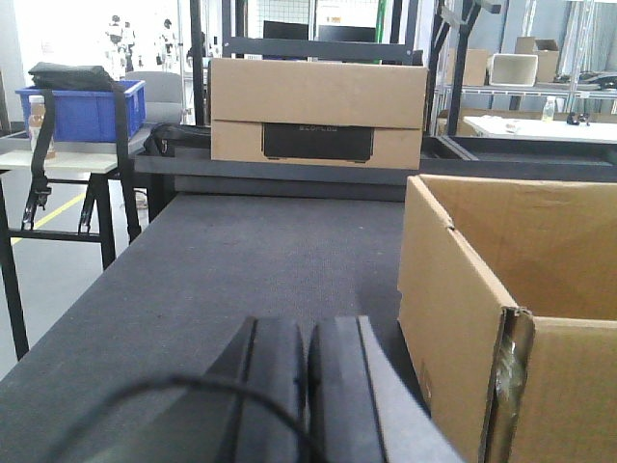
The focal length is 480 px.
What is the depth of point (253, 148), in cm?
102.4
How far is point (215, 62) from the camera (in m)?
0.970
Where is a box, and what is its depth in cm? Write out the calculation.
Pixel: (280, 111)
Edges: (212, 108), (422, 118)
Span in the image = √((422 − 212)² + (118 − 108)²) = 210 px
Actual span ≈ 44.4 cm
Distance from the camera = focal length × actual span / span in the image = 480 × 44.4 / 210 = 101.5 cm
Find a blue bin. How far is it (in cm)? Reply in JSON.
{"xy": [84, 113], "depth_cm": 144.7}
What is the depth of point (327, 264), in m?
0.757
